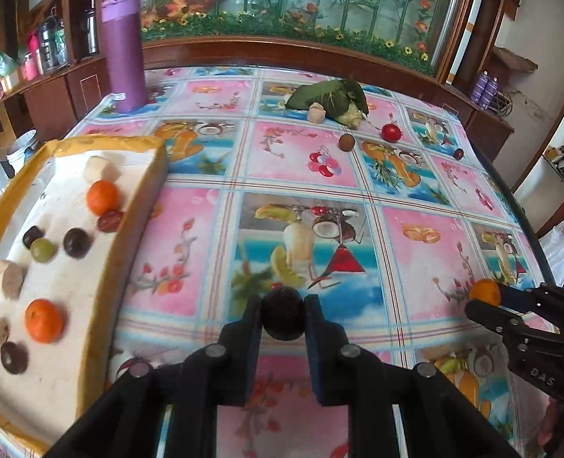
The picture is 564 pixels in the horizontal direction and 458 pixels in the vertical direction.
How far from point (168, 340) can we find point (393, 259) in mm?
200

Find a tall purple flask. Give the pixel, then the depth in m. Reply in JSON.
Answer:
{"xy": [123, 49], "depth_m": 0.256}

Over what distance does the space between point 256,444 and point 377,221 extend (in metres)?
0.222

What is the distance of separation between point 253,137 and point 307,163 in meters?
0.082

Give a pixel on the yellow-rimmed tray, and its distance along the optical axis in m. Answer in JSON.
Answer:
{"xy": [150, 184], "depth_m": 0.200}

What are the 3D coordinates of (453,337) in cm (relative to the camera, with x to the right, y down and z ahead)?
(15.4, 9.6, 17.1)

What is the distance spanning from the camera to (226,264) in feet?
0.633

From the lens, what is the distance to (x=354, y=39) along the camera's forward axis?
949 mm

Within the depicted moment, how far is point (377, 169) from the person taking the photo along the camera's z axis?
30.1 cm

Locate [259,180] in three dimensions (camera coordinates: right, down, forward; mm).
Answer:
(-23, -50, 257)

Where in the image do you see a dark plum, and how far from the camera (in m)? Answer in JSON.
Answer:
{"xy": [283, 318], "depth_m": 0.112}

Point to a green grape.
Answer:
(42, 250)

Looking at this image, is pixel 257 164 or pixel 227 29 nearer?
pixel 257 164

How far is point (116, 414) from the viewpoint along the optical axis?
0.147 feet

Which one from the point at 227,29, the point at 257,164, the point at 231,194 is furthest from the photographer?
the point at 227,29

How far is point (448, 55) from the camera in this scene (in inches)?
34.62

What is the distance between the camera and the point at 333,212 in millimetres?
241

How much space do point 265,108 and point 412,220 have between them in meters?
0.275

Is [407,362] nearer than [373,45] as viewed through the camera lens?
Yes

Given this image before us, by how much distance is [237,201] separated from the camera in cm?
23.4

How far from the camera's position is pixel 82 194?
21.3 centimetres
